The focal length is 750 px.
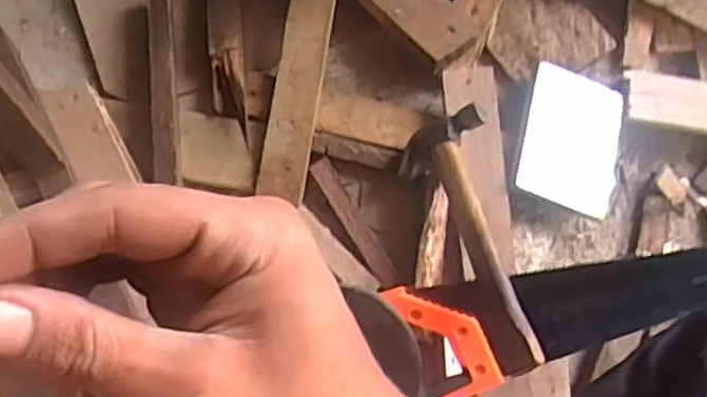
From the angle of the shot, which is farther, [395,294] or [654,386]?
[395,294]

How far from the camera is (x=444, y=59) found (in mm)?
741

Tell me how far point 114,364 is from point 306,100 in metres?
0.568

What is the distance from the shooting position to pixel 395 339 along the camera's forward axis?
64.2 cm

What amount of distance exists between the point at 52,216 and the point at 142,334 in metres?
0.039

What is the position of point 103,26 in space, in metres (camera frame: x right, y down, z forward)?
(-0.259, -0.179, 0.777)

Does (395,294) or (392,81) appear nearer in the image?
(395,294)

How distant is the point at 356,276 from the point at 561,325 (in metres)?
0.186

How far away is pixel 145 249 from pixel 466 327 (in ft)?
1.622

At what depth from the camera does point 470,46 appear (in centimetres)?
75.3

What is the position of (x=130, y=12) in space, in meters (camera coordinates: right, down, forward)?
(-0.232, -0.194, 0.779)

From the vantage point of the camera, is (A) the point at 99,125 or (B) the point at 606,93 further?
(B) the point at 606,93

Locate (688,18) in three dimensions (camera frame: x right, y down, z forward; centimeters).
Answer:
(34.9, -18.8, 79.4)

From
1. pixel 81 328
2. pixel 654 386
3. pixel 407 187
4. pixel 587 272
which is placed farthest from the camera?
pixel 407 187

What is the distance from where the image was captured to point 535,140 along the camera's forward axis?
2.438ft

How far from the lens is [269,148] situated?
73.4cm

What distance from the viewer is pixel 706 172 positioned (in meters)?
0.811

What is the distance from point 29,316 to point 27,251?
17mm

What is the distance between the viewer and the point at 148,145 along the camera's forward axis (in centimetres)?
73.5

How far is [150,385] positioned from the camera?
0.190 meters

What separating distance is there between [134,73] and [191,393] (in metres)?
0.622

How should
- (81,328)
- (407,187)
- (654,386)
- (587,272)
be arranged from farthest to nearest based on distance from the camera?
(407,187)
(587,272)
(654,386)
(81,328)

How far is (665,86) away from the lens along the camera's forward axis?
773 mm
